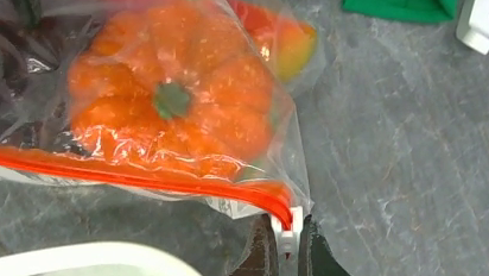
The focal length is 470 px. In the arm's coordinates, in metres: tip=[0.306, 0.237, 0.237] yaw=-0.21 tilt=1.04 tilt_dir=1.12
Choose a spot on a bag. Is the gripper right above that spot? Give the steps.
Bag: at (143, 87)
Spot straight below the gripper: (185, 234)
Offset right in the picture ≈ -0.045 m
Offset up in the picture ≈ 0.054 m
Picture right, in the arm's axes = (cos(yaw), sin(yaw)) = (cos(-0.21), sin(-0.21)) = (0.978, -0.208)
Picture up, in the arm's axes = (-sin(yaw), cos(yaw)) = (0.208, 0.978)
Move = offset right × picture right + offset up × picture up = -0.045 × (0.978, -0.208) + 0.054 × (0.208, 0.978) = (-0.033, 0.062) m
New position = tip + move = (0.306, 0.237) + (-0.033, 0.062) = (0.273, 0.299) m
Length of the move = √((-0.033)² + 0.062²) = 0.070 m
Lined up (within 0.02 m)? 0.070 ≥ 0.02, so no
